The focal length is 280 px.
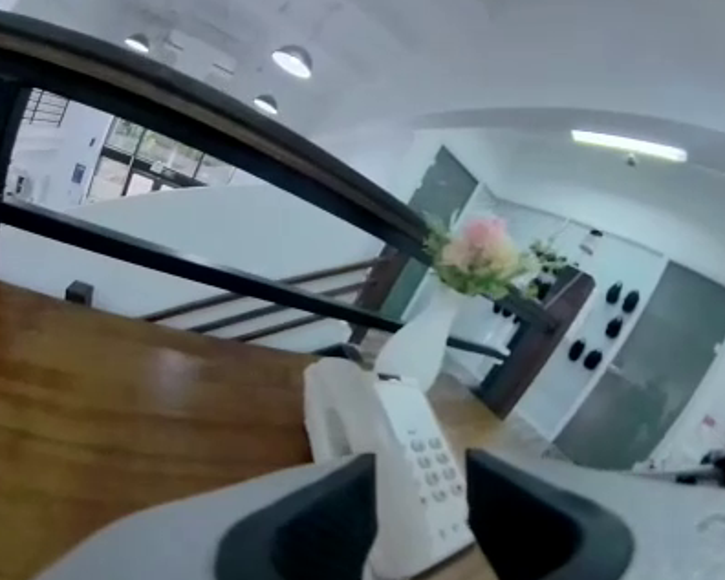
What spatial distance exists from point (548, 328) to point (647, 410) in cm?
268.3

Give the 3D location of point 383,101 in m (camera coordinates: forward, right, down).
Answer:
(3.335, 0.205, -2.495)

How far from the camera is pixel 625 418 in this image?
2.202 m

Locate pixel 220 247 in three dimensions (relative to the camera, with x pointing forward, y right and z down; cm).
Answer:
(185.0, -97.4, -29.8)

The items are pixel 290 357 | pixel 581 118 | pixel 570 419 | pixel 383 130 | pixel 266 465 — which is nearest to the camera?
pixel 266 465

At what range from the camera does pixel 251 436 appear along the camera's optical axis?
1.014ft

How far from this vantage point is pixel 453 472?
0.300 metres

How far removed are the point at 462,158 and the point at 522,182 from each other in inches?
40.93

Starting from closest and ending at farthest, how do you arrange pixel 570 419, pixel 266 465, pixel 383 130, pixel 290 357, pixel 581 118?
1. pixel 266 465
2. pixel 290 357
3. pixel 581 118
4. pixel 570 419
5. pixel 383 130

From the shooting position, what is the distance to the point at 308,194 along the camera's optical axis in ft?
1.706

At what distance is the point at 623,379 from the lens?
92.62 inches

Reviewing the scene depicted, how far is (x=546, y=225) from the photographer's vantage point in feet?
11.643

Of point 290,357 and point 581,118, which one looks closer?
point 290,357

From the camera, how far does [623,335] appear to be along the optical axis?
2479mm

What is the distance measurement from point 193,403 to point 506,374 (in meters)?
1.395

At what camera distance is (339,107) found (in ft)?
13.748

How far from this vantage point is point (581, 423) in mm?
2603

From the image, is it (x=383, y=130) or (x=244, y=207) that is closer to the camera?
(x=244, y=207)

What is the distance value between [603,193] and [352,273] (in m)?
3.430

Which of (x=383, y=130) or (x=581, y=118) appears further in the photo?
(x=383, y=130)

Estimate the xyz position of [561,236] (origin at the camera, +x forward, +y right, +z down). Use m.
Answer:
(3.357, 2.818, -0.842)

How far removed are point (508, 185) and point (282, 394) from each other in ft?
15.468

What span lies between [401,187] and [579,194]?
8.106ft
